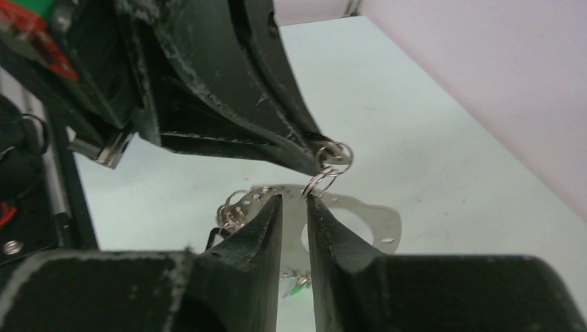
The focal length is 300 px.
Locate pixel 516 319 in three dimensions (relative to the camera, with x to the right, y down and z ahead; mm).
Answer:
(22, 16, 30)

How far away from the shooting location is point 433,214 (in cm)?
46.5

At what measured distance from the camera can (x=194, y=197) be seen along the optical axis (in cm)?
39.8

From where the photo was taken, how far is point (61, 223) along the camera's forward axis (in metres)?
0.34

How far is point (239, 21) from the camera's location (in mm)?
85

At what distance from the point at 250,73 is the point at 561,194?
68.3 centimetres

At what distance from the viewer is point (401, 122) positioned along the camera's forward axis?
571 mm

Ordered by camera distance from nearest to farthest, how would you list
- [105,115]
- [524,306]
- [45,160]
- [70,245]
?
[524,306] < [105,115] < [70,245] < [45,160]

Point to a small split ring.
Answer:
(338, 153)

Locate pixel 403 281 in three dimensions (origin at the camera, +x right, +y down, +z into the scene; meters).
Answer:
(0.012, 0.013, 0.033)

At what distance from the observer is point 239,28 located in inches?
3.44

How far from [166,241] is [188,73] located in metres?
0.34

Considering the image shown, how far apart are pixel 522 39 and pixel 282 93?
0.61 meters

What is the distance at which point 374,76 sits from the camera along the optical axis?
0.64m

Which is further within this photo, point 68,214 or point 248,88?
point 68,214

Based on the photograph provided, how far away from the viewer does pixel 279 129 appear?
116 millimetres

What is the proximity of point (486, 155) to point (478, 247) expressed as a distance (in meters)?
0.21

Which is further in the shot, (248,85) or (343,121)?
(343,121)

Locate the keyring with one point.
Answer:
(377, 215)
